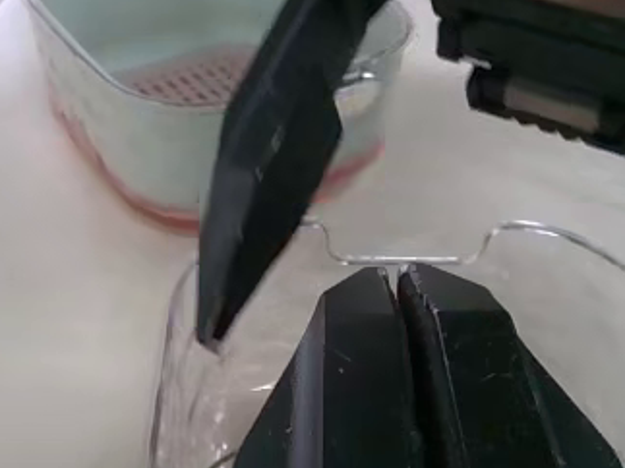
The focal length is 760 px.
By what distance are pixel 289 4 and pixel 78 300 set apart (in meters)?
0.194

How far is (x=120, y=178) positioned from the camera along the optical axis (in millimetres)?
326

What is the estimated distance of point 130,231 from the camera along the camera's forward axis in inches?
13.21

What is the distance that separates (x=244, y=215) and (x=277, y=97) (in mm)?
23

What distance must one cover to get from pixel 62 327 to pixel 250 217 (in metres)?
0.188

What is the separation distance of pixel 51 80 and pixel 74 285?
4.10 inches

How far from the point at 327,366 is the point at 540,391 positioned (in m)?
0.019

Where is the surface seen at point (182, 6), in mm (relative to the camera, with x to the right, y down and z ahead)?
(-70, -124, 418)

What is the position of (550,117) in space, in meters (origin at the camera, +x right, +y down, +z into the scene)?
(0.047, -0.023, 0.150)

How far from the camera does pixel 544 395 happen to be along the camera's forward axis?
6.7 centimetres

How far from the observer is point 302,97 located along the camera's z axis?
0.138 m

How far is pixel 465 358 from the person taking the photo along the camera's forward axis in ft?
0.225

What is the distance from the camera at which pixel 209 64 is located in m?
0.421

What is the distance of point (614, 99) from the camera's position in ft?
0.457

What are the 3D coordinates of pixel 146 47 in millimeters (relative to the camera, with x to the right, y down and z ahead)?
(-90, -101, 415)

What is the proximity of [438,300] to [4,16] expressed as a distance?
459mm

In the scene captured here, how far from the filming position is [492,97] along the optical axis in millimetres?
154

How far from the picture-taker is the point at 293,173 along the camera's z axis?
0.456 ft
